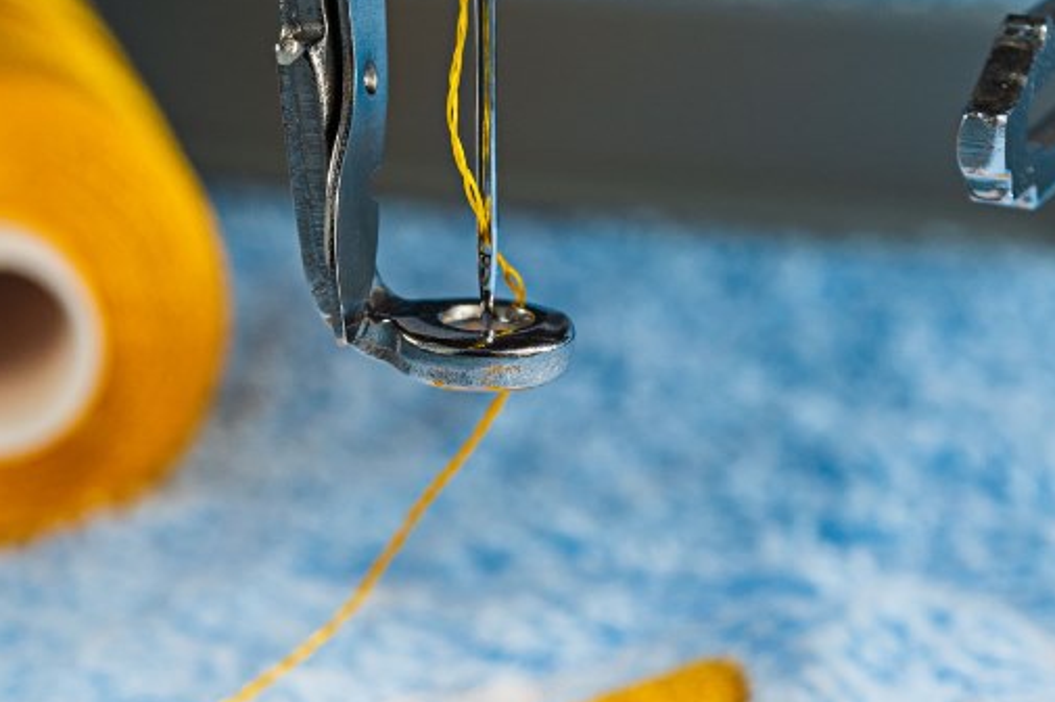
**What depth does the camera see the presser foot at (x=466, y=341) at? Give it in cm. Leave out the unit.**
16.4

